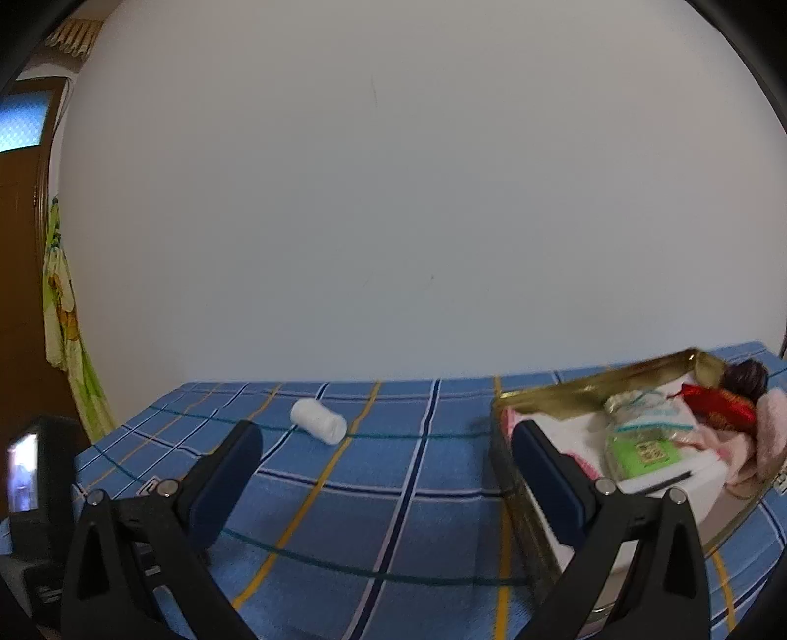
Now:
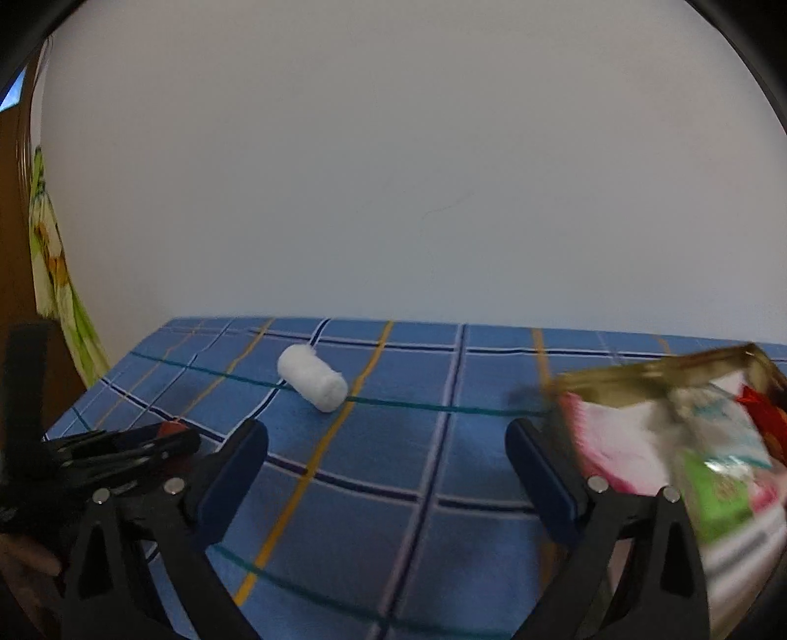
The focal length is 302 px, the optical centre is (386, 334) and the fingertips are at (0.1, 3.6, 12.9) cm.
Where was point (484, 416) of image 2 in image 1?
[451, 439]
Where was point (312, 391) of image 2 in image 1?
[319, 430]
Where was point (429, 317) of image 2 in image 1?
[409, 376]
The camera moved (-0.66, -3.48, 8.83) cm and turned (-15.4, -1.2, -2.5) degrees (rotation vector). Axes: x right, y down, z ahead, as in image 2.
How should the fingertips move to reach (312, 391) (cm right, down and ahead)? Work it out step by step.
Match in image 1: (319, 430)
Lens distortion: too large to triangulate
Estimated depth ≈ 24.2 cm
Right of the camera ≈ -6.1 cm
Down from the camera ≈ 4.8 cm
Offset = (right, down, depth) - fingertips = (-6.1, 4.8, 24.2) - (0.1, 3.6, 12.9) = (-6.2, 1.2, 11.3) cm
If I closed now, would that point be between the fingertips? no
